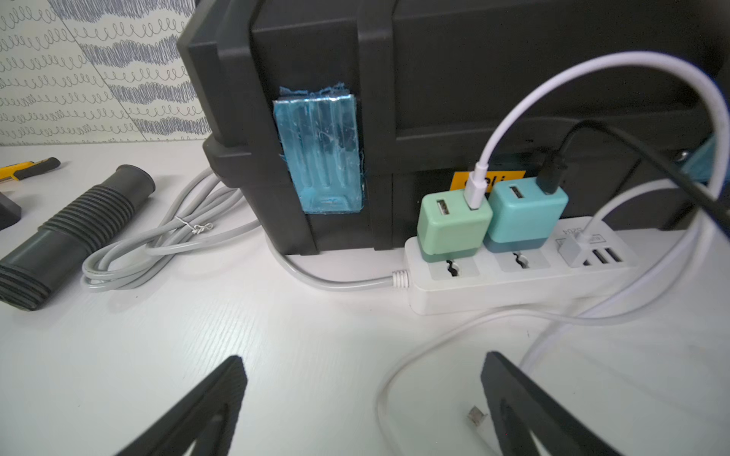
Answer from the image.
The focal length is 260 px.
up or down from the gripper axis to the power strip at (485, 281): down
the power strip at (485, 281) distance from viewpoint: 18.1 cm
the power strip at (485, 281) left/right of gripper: right
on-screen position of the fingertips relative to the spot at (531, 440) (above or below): above
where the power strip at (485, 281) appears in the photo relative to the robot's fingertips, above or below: above
